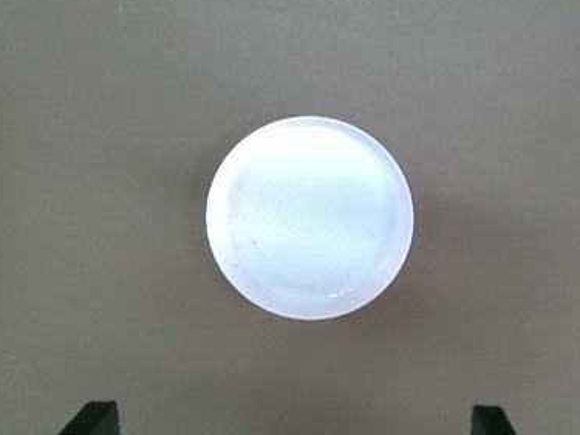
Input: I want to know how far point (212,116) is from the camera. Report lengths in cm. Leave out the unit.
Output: 54.3
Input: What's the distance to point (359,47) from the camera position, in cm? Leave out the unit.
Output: 51.8
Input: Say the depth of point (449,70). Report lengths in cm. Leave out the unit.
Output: 51.3
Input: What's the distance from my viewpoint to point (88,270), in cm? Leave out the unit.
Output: 58.4
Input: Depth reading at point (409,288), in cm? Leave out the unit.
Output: 55.5
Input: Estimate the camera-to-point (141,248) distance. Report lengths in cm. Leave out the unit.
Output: 57.4
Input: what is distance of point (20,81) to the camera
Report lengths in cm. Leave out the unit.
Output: 55.5
